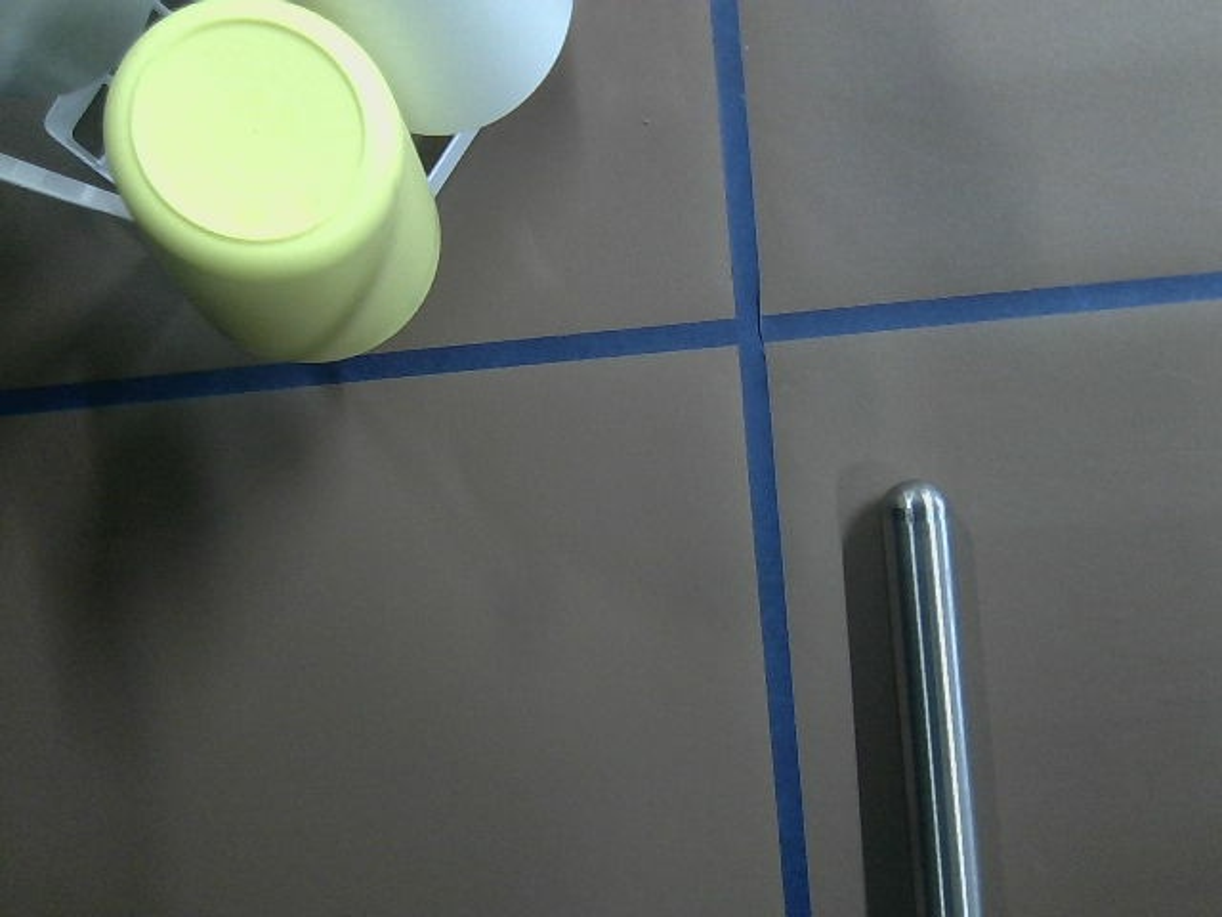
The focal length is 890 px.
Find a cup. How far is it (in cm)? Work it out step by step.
Location: (264, 163)
Edge pixels: (153, 245), (398, 112)
Span in the image = sqrt((398 - 153)**2 + (245 - 112)**2) = 279 px
Real span ~ 5.6 cm
Depth = focal length * real span / span in the image = 890 * 5.6 / 279 = 17.9 cm
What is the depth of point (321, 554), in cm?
33.8
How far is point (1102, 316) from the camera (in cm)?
32.0
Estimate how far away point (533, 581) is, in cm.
33.5
